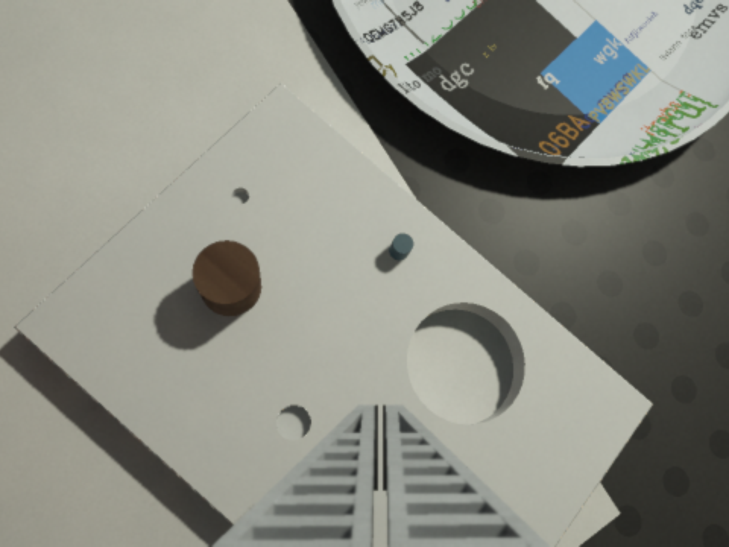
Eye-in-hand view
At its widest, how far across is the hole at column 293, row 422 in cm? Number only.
1

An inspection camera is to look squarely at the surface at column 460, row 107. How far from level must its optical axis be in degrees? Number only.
66

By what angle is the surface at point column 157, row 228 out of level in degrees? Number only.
0

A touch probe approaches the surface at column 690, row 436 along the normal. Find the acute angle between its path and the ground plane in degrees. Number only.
90

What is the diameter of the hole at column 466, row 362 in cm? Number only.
3

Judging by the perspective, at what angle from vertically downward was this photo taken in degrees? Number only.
16

